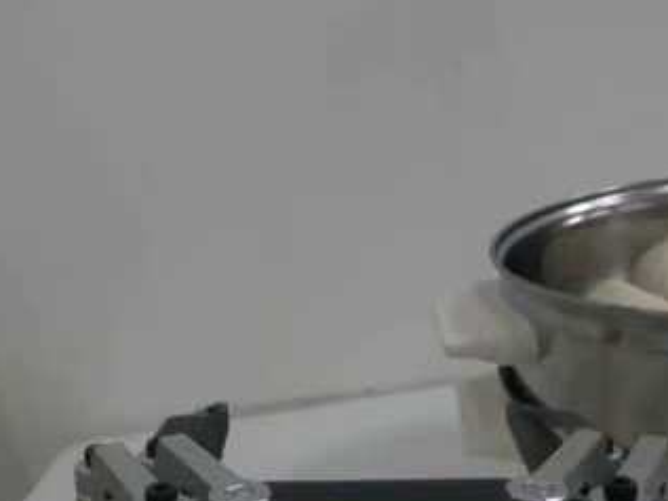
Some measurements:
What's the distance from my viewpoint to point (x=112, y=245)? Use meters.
0.700 m
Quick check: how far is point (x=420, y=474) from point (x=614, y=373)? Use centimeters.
33.0 cm
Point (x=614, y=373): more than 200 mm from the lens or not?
yep
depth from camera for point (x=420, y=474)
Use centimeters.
58.1 cm
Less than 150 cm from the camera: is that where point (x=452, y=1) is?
yep
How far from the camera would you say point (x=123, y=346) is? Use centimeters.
72.8 cm
